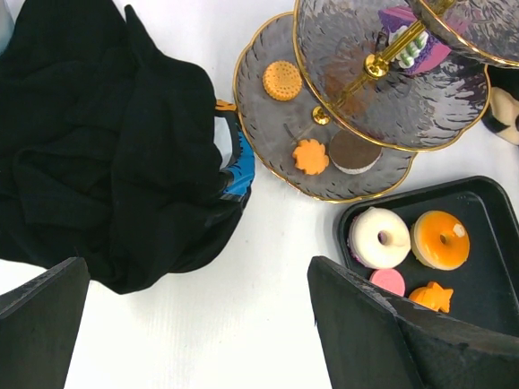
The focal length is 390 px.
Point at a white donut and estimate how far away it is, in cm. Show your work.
Position in the image: (382, 251)
Edge pixels: (349, 237), (410, 237)
Apparent span = 410 - 349 = 61 px
Real span ≈ 7.0 cm
Depth = focal length * real span / apparent span = 390 * 7.0 / 61 = 44.8 cm
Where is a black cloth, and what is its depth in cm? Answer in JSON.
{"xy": [94, 184], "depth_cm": 36.2}
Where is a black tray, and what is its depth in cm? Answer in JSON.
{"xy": [498, 302], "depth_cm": 47.5}
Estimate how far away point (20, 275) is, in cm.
38.1
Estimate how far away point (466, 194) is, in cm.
49.5
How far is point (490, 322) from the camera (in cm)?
46.8
